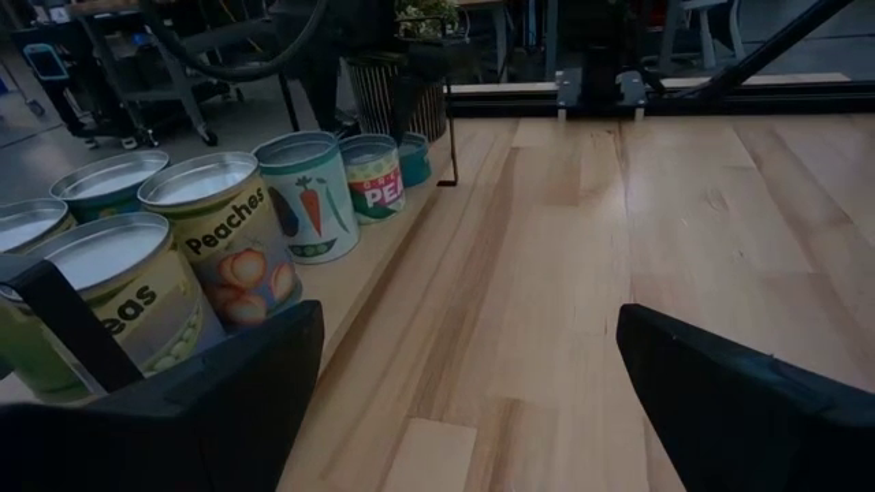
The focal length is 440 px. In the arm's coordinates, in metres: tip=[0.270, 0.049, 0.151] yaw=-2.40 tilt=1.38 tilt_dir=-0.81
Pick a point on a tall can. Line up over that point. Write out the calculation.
Tall can: pixel (369, 151)
Going straight down, the gripper lands: below the picture
Offset right in the picture: about -0.076 m
Offset up in the picture: about 0.289 m
Picture right, in the arm's axes = (cos(yaw), sin(yaw)) = (cos(-2.40), sin(-2.40)) = (-0.737, -0.675)
Picture up, in the arm's axes = (-sin(yaw), cos(yaw)) = (0.675, -0.737)
Move = offset right * picture right + offset up * picture up = -0.076 * (-0.737, -0.675) + 0.289 * (0.675, -0.737) = (0.251, -0.162) m
New position = tip + move = (0.270, 0.049) + (0.251, -0.162) = (0.521, -0.113) m
Distance to move = sqrt(0.251^2 + (-0.162)^2) = 0.299 m
Lined up to begin with (within 0.02 m)? 0.299 >= 0.02, so no
